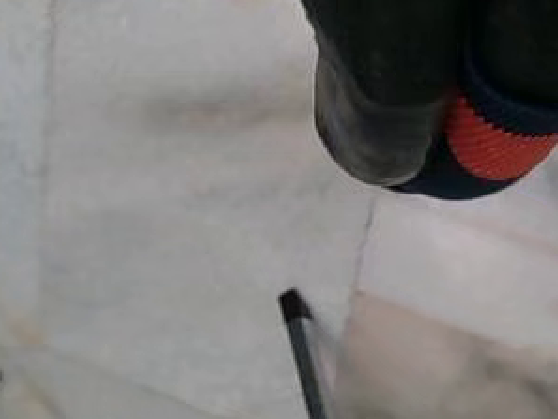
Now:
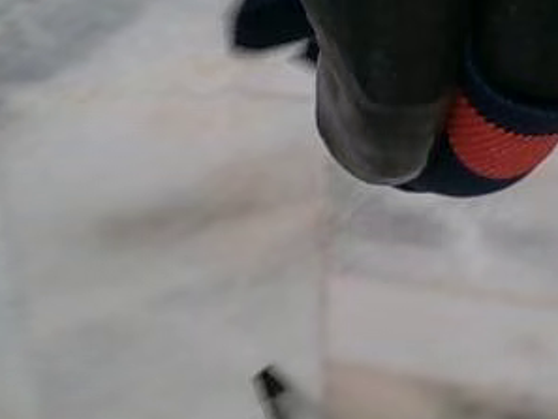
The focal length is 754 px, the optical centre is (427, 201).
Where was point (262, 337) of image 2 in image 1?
[293, 255]
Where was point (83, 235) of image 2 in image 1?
[127, 112]
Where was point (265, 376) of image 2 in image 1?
[287, 299]
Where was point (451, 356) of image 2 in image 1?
[486, 306]
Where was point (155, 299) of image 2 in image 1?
[188, 195]
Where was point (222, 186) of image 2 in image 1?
[288, 82]
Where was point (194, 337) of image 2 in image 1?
[221, 243]
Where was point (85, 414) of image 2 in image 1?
[85, 310]
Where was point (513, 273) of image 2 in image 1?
out of view
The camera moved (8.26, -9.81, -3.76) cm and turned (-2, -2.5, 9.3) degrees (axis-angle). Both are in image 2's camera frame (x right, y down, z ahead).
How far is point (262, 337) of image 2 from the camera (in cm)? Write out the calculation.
Match in image 1: (293, 255)
Lens distortion: small
With the camera's turn undone = (293, 255) rotated by (2, 2.5, -9.3) degrees = (335, 247)
Parallax in y = 247 - 337 = -90 px
Pixels from centre = 247 - 201 = 46 px
Depth = (focal length · move down - pixels from centre · move ahead) / parallax = (754 · (-9.81) - 46 · (-3.76)) / (-90) = (-7396.74 - (-172.96)) / (-90) = -7223.78 / (-90) = 80.3 cm
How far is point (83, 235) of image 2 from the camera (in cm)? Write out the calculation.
Match in image 1: (127, 112)
Lens distortion: small
With the camera's turn undone = (127, 112) rotated by (2, 2.5, -9.3) degrees = (151, 133)
Parallax in y = 133 - 235 = -102 px
Pixels from centre = 133 - 201 = -68 px
Depth = (focal length · move down - pixels from centre · move ahead) / parallax = (754 · (-9.81) - (-68) · (-3.76)) / (-102) = (-7396.74 - 255.68) / (-102) = -7652.42 / (-102) = 75.0 cm
